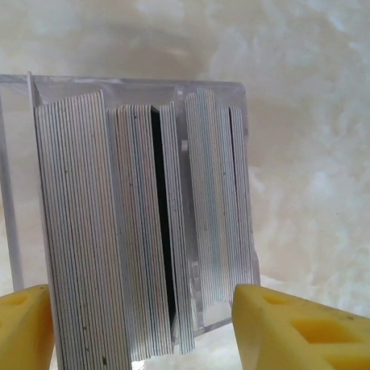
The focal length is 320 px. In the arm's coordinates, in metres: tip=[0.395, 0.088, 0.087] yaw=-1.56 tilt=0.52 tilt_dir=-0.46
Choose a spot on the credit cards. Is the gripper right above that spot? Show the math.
Credit cards: at (144, 226)
Where the gripper would land: (146, 299)
Gap right in the picture ~ -0.002 m
Gap up in the picture ~ 0.022 m
Picture right, in the arm's axes = (cos(yaw), sin(yaw)) = (cos(-1.56), sin(-1.56)) = (0.011, -1.000)
Picture up, in the arm's axes = (-sin(yaw), cos(yaw)) = (1.000, 0.011)
Move = gap right * picture right + gap up * picture up = -0.002 * (0.011, -1.000) + 0.022 * (1.000, 0.011) = (0.022, 0.002) m
Target = tip + move = (0.395, 0.088) + (0.022, 0.002) = (0.417, 0.090) m
Distance to move = sqrt(0.022**2 + 0.002**2) = 0.022 m
Lined up (within 0.02 m)? 0.022 >= 0.02, so no
